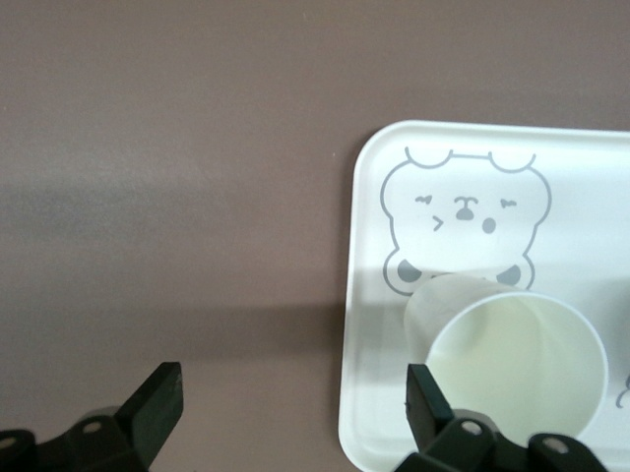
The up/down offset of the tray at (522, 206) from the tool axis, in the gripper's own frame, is 8 cm up.
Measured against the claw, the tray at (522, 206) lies right.
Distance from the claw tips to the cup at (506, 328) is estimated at 14 cm.
